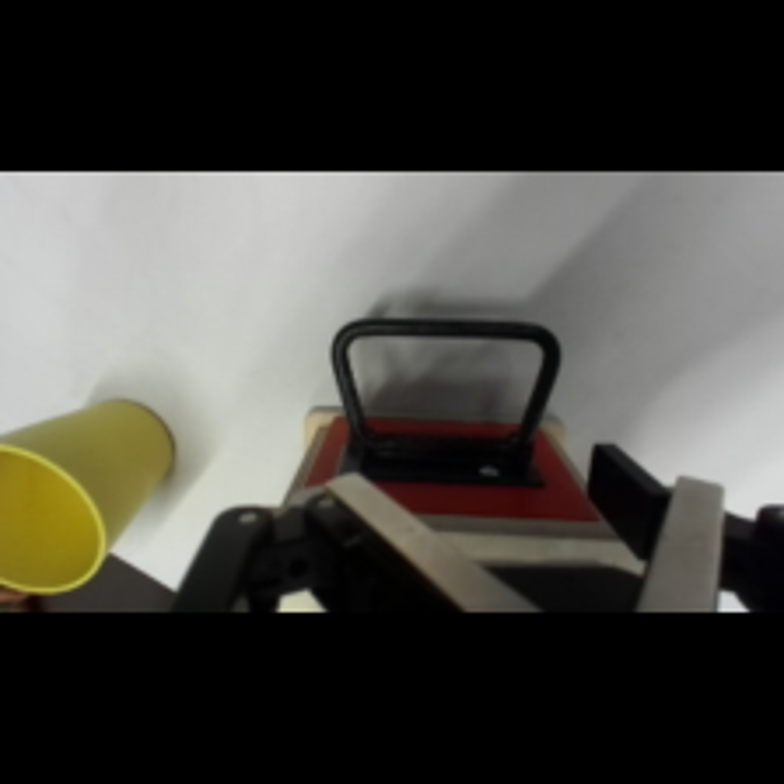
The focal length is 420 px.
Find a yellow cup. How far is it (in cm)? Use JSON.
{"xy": [64, 519], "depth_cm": 23.5}
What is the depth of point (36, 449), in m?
0.18
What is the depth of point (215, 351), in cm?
24.0
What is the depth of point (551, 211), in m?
0.21
